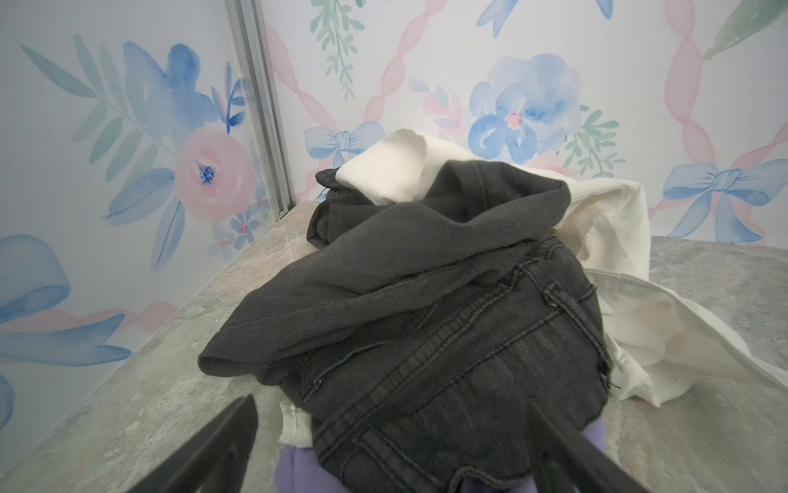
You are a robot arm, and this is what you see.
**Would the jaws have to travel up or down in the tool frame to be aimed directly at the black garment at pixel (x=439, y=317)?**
down

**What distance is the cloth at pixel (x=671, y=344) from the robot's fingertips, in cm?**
22.0 centimeters

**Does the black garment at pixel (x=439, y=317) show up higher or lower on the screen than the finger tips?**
higher

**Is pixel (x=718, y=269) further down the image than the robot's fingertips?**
no

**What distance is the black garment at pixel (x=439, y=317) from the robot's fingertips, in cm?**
8.8 centimeters

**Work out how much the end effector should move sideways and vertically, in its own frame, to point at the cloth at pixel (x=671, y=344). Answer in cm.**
right 19.8 centimeters, down 5.1 centimeters

